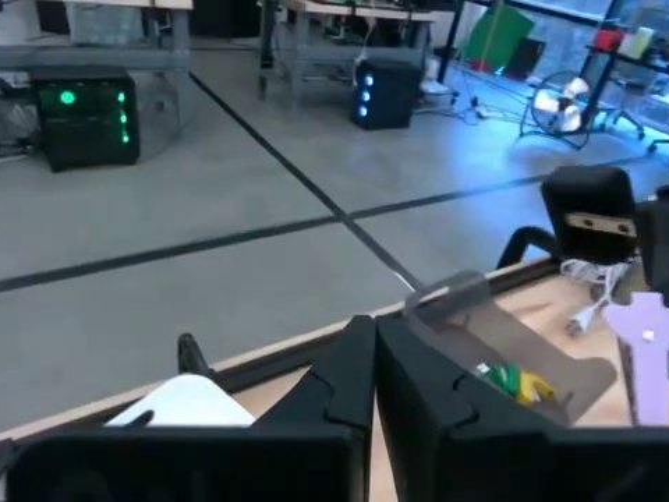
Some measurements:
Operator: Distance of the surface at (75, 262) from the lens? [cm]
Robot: It's roughly 186 centimeters from the lens.
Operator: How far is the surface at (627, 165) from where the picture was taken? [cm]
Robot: Maybe 381 centimeters.
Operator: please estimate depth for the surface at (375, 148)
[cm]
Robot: Maybe 340 centimeters.
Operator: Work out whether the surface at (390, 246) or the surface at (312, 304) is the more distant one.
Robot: The farther one is the surface at (390, 246).
